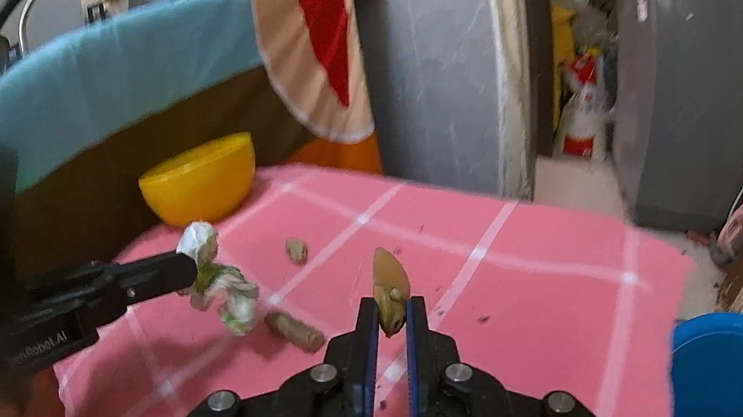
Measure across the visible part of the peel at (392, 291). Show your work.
Actual size ~ 1.4 cm
Endpoints: (373, 292), (410, 291)
Apparent size = sqrt((410 - 373)**2 + (292 - 291)**2) = 37 px
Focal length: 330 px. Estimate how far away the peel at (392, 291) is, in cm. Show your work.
Depth = focal length * actual size / apparent size = 330 * 1.4 / 37 = 12.5 cm
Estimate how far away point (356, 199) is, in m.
0.30
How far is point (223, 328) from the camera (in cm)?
19.6
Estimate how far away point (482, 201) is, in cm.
27.1
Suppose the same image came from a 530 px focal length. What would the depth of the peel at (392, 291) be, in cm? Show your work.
Depth = focal length * actual size / apparent size = 530 * 1.4 / 37 = 20.1 cm
